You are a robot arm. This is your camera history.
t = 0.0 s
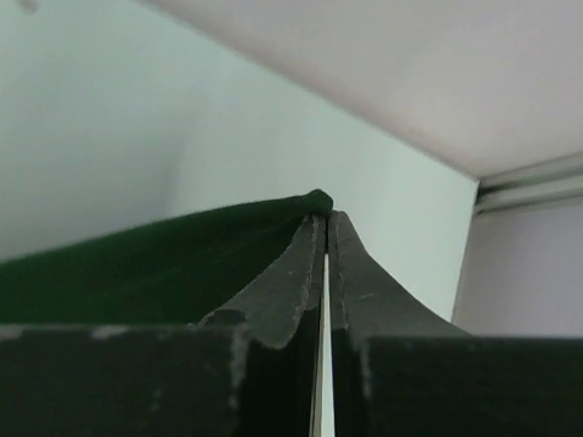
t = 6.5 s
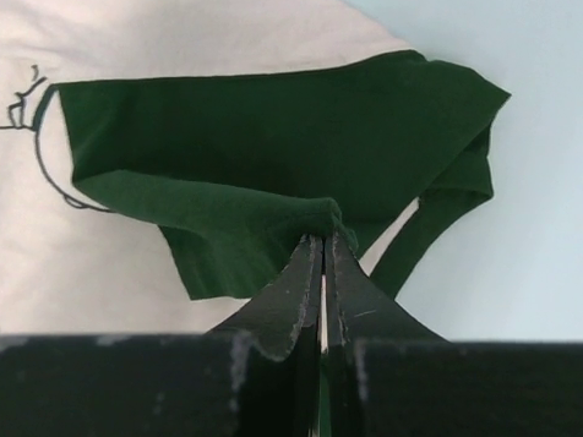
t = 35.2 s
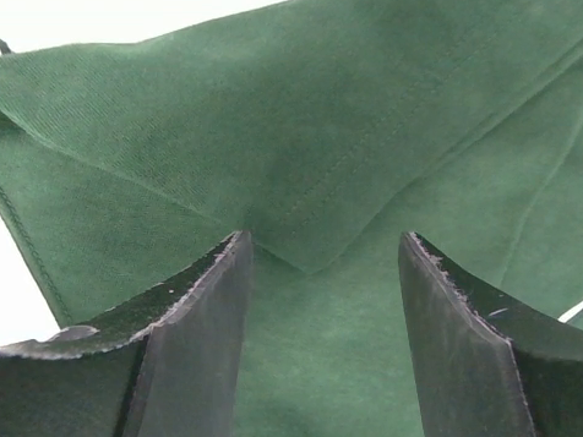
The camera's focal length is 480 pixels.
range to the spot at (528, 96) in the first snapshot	32.6 cm
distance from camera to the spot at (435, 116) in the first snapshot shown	39.0 cm
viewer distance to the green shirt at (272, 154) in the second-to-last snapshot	30.1 cm
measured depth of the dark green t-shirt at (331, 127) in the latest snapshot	15.2 cm
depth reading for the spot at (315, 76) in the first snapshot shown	38.6 cm
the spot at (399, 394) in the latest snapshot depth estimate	17.9 cm
